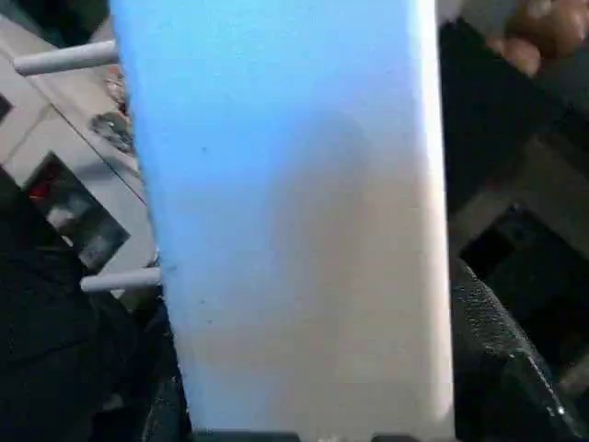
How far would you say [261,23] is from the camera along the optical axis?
0.05 meters

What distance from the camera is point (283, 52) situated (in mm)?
51

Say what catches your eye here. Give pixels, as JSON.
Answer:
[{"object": "tabletop", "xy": [284, 212]}]
